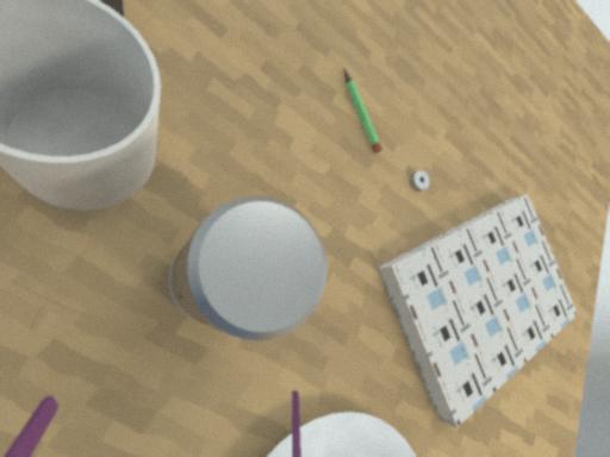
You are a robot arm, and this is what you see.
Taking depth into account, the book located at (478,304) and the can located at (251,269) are 283 mm apart.
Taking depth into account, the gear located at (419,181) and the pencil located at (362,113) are 92 mm apart.
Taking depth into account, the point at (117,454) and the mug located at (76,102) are 235 mm apart.
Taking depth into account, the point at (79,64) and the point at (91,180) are 92 mm apart.
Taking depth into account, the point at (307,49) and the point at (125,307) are 282 mm apart.
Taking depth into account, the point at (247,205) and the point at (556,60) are 625 mm apart.
